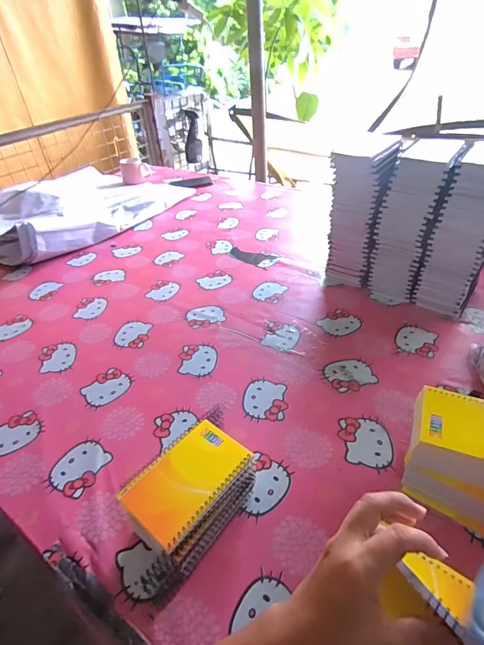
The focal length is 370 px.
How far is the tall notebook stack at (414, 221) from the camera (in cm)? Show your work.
Edges: (435, 140), (378, 301)
True span: about 34.2 cm
Apparent span = sqrt((435 - 378)^2 + (301 - 140)^2) = 171 px
Depth = focal length * true span / apparent span = 370 * 34.2 / 171 = 74.0 cm
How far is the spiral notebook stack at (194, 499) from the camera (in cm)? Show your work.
Edges: (252, 451), (140, 590)
True span: about 21.1 cm
Apparent span = sqrt((252 - 140)^2 + (590 - 451)^2) = 179 px
Depth = focal length * true span / apparent span = 370 * 21.1 / 179 = 43.6 cm
